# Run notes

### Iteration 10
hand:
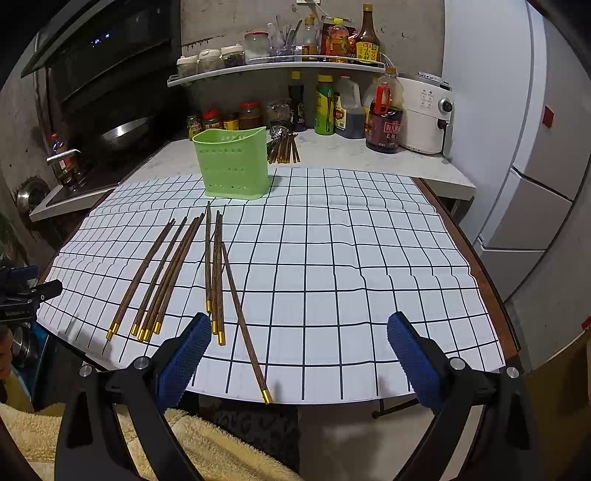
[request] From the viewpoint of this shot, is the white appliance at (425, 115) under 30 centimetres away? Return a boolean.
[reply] false
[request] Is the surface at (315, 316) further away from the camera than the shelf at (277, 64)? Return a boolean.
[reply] false

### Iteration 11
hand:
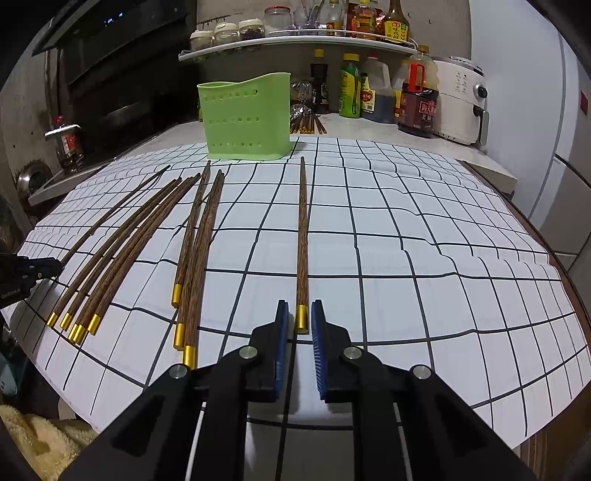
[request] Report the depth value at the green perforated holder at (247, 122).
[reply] around 29.1 centimetres
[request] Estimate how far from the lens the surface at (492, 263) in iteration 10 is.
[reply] around 58.4 centimetres

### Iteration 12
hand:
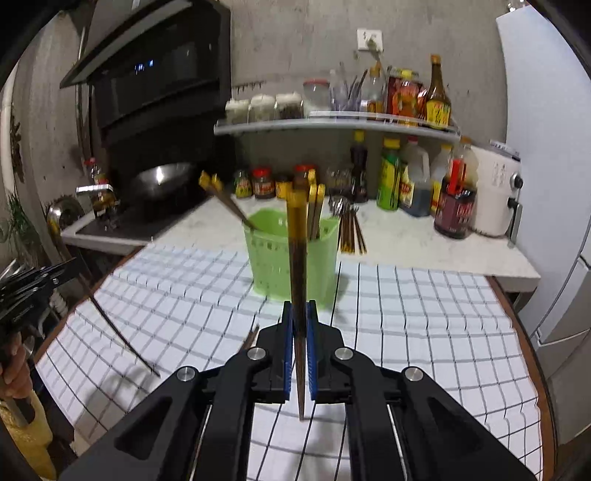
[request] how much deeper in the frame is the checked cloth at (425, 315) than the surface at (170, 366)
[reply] around 6.8 centimetres
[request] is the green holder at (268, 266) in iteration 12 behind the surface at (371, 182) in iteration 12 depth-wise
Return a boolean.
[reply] false
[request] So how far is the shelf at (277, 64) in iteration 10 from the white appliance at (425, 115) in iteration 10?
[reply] around 52.1 centimetres

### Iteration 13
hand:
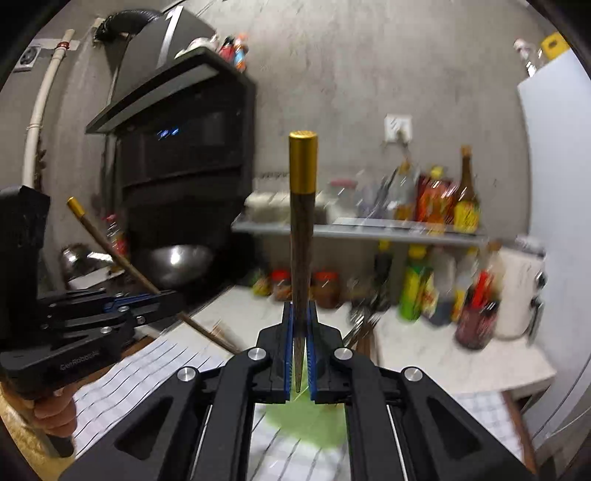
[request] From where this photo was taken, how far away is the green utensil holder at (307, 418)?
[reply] around 26.7 centimetres
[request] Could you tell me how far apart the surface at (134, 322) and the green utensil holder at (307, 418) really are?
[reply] around 27.5 centimetres
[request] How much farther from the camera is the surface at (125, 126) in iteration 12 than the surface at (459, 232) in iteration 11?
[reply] 57.9 centimetres
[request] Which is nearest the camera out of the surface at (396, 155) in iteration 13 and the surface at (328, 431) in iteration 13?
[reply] the surface at (328, 431) in iteration 13
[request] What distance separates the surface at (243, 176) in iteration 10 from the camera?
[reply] around 41.8 centimetres
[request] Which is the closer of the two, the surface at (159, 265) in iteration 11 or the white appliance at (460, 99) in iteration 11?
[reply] the surface at (159, 265) in iteration 11
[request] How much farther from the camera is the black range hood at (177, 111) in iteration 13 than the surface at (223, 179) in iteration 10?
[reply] 29.4 centimetres
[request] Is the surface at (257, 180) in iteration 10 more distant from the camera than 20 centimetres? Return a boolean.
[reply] true
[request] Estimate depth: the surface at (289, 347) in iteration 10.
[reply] around 23.8 centimetres
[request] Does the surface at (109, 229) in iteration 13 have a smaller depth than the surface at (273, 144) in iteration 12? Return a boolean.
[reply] false
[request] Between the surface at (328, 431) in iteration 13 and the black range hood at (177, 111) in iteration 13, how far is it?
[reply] around 112.7 centimetres
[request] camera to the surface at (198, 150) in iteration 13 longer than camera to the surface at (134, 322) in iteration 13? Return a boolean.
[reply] true
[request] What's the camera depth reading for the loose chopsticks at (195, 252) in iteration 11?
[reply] around 16.8 centimetres
